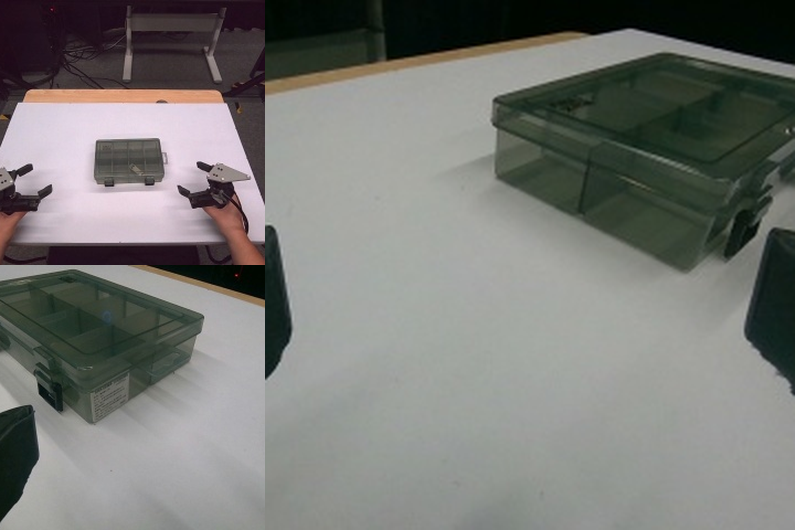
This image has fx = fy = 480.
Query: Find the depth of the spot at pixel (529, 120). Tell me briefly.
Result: 9.9 in, roughly.
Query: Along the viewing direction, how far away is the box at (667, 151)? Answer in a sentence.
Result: It's roughly 8.7 in from the lens.
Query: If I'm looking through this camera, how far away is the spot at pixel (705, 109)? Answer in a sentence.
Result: It's roughly 12.8 in from the lens.
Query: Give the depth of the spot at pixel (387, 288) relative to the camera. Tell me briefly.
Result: About 7.8 in from the camera.
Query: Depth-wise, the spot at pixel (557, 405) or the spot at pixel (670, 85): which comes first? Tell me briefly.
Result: The spot at pixel (557, 405), it seems.
